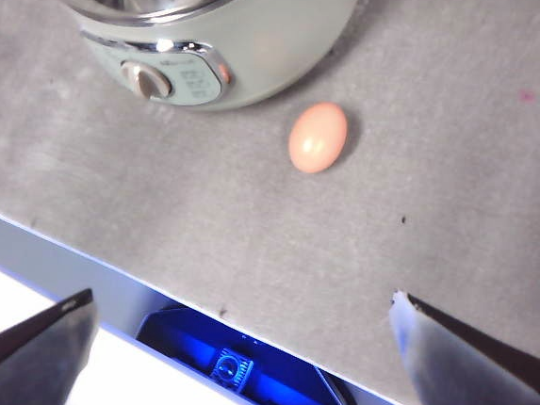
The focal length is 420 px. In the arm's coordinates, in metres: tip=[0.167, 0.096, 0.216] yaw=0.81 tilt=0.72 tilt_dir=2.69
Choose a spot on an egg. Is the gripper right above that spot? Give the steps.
Egg: at (317, 138)
Going straight down, the gripper lands at: (312, 331)
Offset right in the picture ≈ 0.013 m
Offset up in the picture ≈ 0.143 m
Picture right, in the arm's axes = (cos(yaw), sin(yaw)) = (cos(0.81), sin(0.81)) = (0.689, 0.724)
Picture up, in the arm's axes = (-sin(yaw), cos(yaw)) = (-0.724, 0.689)
Move = offset right · picture right + offset up · picture up = 0.013 · (0.689, 0.724) + 0.143 · (-0.724, 0.689) = (-0.095, 0.108) m
Target = tip + move = (0.167, 0.096) + (-0.095, 0.108) = (0.072, 0.204) m
Length of the move = √((-0.095)² + 0.108²) = 0.144 m
Lined up (within 0.02 m)? 0.144 ≥ 0.02, so no
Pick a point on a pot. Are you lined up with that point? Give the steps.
Pot: at (238, 41)
Going straight down, the gripper lands at: (312, 331)
Offset right in the picture ≈ -0.032 m
Offset up in the picture ≈ 0.186 m
Picture right, in the arm's axes = (cos(yaw), sin(yaw)) = (cos(0.81), sin(0.81)) = (0.689, 0.724)
Picture up, in the arm's axes = (-sin(yaw), cos(yaw)) = (-0.724, 0.689)
Move = offset right · picture right + offset up · picture up = -0.032 · (0.689, 0.724) + 0.186 · (-0.724, 0.689) = (-0.157, 0.105) m
Target = tip + move = (0.167, 0.096) + (-0.157, 0.105) = (0.010, 0.201) m
Length of the move = √((-0.157)² + 0.105²) = 0.189 m
Lined up (within 0.02 m)? 0.189 ≥ 0.02, so no
